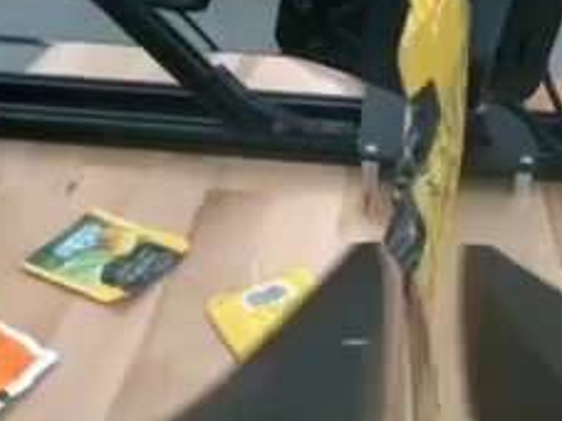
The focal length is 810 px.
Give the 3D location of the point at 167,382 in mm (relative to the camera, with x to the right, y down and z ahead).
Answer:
(-54, 83, 410)

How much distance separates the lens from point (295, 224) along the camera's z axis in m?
0.519

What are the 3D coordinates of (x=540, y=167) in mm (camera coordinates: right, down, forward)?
(186, -31, 559)

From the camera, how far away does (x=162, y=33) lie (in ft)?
1.794

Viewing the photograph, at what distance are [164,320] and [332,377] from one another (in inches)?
15.13

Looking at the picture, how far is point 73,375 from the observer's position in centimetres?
41.4

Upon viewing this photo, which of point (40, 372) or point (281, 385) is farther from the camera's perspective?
point (40, 372)

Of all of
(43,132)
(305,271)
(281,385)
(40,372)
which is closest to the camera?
(281,385)

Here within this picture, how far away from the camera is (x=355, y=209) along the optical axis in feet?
1.744

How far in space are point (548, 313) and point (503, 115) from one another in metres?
0.512

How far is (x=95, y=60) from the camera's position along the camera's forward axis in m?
0.710

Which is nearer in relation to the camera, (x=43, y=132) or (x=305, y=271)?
(x=305, y=271)

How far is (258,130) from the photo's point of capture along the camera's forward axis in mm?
583

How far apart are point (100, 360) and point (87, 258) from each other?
0.083m

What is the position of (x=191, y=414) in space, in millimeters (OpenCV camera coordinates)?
(-7, 16, 65)

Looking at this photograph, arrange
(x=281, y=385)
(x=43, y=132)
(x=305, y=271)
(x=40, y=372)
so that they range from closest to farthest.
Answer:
1. (x=281, y=385)
2. (x=40, y=372)
3. (x=305, y=271)
4. (x=43, y=132)

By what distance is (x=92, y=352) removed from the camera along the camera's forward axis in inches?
16.80

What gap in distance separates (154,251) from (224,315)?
7.3 centimetres

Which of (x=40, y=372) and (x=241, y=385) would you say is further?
(x=40, y=372)

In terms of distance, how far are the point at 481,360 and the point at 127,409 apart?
326mm

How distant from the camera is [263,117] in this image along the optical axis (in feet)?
1.900

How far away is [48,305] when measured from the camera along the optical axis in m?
0.456
